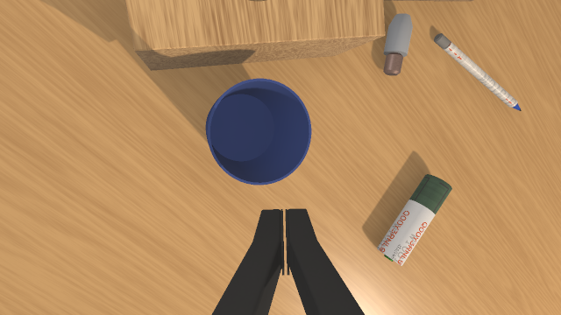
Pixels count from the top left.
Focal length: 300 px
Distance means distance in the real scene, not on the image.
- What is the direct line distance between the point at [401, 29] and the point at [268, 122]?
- 4 in
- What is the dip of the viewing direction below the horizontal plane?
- 71 deg
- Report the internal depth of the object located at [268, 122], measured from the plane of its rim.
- 2 in
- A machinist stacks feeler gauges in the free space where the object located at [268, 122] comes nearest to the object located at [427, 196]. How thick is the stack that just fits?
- 4 in
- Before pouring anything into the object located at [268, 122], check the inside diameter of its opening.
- 2 in
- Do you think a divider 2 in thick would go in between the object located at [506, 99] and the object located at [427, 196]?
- yes
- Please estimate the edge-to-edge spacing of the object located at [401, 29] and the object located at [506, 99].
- 1 in
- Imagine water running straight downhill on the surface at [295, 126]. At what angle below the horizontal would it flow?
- 88 deg
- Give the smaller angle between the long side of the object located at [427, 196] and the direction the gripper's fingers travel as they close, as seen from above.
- 52 deg
